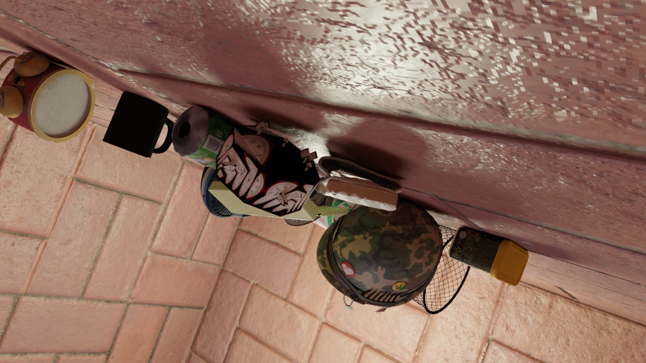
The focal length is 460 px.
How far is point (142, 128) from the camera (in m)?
0.745
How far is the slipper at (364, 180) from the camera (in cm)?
59.7
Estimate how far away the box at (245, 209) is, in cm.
71.2
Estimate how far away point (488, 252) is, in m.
0.856
